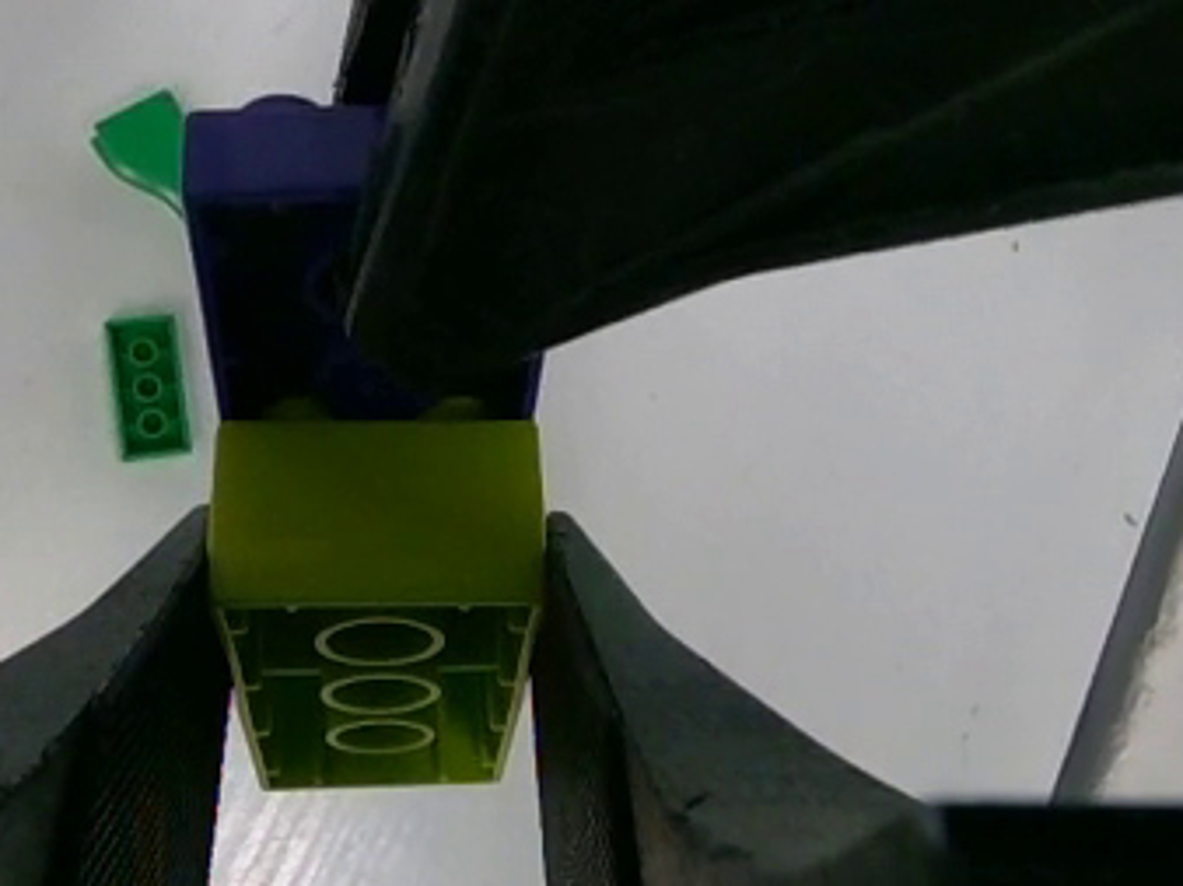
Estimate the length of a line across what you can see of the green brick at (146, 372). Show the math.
True span ≈ 3.2 cm
Opposite edges: (139, 315), (158, 457)
Span in pixels = √((158 − 139)² + (457 − 315)²) = 143 px
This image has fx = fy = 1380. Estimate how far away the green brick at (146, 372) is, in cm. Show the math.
Depth = focal length × true span ÷ span in pixels = 1380 × 3.2 ÷ 143 = 30.9 cm
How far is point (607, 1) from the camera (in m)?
0.090
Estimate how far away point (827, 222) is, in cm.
10.4
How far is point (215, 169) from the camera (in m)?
0.108
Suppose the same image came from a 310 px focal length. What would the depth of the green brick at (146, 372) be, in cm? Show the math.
Depth = focal length × true span ÷ span in pixels = 310 × 3.2 ÷ 143 = 6.9 cm
